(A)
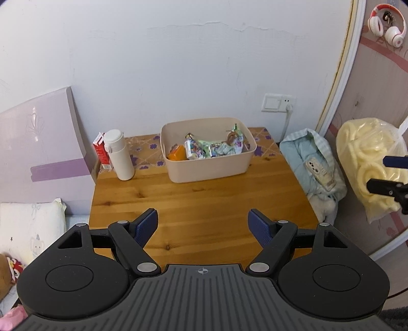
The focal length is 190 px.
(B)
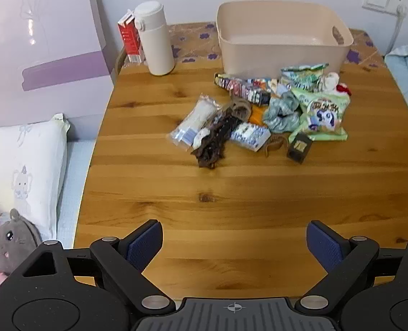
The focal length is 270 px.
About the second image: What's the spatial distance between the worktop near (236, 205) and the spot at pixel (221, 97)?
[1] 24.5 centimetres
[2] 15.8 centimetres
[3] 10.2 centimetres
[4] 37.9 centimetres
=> [1]
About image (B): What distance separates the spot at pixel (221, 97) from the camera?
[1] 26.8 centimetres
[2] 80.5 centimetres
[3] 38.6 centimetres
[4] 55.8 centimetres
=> [4]
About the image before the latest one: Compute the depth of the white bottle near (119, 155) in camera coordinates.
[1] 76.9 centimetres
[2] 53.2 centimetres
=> [2]
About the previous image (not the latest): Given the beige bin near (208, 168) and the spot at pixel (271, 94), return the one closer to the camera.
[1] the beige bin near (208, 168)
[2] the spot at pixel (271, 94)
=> [1]
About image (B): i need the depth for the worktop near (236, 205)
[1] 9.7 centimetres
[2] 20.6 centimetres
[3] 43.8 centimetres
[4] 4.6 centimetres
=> [3]
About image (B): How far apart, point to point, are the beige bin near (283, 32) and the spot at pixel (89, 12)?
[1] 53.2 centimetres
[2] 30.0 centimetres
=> [1]
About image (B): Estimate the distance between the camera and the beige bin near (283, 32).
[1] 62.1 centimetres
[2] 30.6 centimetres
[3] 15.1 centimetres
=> [1]
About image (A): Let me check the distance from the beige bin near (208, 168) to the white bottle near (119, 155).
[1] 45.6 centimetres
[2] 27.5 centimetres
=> [2]
